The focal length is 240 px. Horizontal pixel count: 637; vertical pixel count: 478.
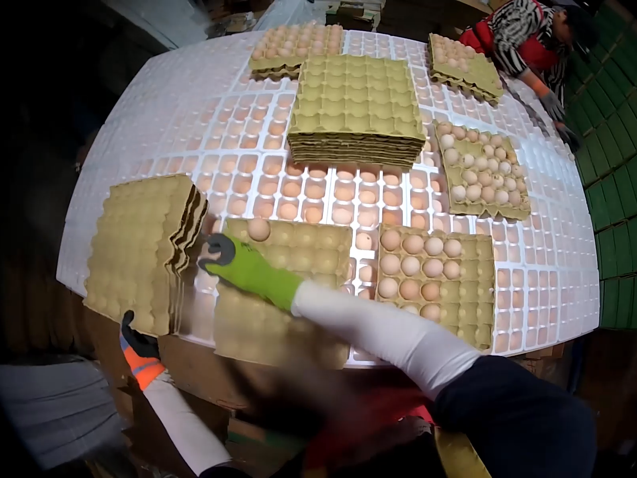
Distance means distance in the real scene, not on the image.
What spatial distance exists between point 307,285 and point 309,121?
32.8cm

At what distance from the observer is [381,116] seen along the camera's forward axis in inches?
17.49

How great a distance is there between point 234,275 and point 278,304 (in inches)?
2.87

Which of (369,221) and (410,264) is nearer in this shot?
(410,264)

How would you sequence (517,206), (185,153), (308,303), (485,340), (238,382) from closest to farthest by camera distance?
1. (308,303)
2. (485,340)
3. (517,206)
4. (185,153)
5. (238,382)

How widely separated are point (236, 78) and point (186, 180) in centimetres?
52.5

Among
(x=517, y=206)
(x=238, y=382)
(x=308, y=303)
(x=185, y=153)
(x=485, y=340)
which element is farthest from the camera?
(x=238, y=382)

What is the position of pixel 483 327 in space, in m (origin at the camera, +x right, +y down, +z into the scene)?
(0.367, 0.201, 0.432)

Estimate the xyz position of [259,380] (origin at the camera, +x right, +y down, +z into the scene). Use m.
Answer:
(-0.337, 0.769, 1.143)

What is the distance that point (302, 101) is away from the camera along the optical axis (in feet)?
1.528

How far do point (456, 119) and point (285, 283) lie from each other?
0.706m

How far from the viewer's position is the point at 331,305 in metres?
0.312

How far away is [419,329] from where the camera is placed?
0.273 meters

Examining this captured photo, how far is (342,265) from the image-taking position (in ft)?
1.649

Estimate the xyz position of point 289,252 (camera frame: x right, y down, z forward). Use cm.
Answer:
(-5.9, 2.7, 48.9)

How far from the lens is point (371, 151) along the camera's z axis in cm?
49.7

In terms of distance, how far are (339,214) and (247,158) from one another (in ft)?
0.931

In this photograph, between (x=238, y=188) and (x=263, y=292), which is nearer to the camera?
(x=263, y=292)

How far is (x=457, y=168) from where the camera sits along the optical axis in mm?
529

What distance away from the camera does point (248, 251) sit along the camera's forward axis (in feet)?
1.146

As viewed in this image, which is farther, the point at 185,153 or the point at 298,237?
the point at 185,153

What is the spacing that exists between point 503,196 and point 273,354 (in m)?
0.669

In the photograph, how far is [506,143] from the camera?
54.9 centimetres
